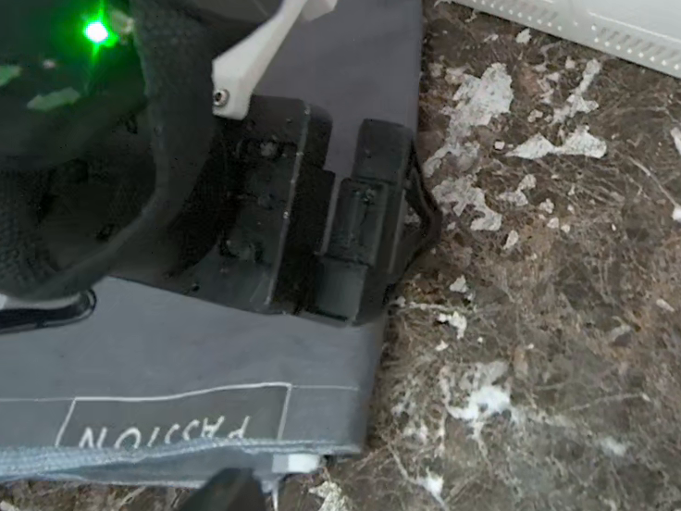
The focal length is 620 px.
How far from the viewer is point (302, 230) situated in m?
0.223

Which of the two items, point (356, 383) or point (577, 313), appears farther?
point (356, 383)

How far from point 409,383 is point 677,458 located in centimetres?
11.5

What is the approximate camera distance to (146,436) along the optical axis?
0.318m

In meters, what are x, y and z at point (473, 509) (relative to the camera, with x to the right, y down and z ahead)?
(0.053, 0.091, 0.253)

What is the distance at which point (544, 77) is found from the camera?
1.000ft

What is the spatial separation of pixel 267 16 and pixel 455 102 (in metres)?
0.207

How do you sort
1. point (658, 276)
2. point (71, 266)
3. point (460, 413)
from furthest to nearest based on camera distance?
point (460, 413) > point (658, 276) > point (71, 266)

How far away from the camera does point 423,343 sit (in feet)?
0.942

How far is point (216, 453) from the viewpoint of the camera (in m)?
0.302

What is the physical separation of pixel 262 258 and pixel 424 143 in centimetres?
13.8

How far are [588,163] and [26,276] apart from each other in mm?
213

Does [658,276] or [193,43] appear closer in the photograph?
[193,43]

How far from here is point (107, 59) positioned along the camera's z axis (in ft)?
0.443

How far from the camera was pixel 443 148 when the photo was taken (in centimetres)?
32.0

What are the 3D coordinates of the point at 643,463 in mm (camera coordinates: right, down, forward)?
(112, 74, 224)

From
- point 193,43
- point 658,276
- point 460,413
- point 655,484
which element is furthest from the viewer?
point 460,413

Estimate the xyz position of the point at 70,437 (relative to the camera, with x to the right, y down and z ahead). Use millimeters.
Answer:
(-107, 69, 335)

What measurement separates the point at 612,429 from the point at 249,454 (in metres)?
0.149

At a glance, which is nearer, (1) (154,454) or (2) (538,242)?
(2) (538,242)

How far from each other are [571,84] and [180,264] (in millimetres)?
194

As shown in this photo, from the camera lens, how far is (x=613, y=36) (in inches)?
10.81

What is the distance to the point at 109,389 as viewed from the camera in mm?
338
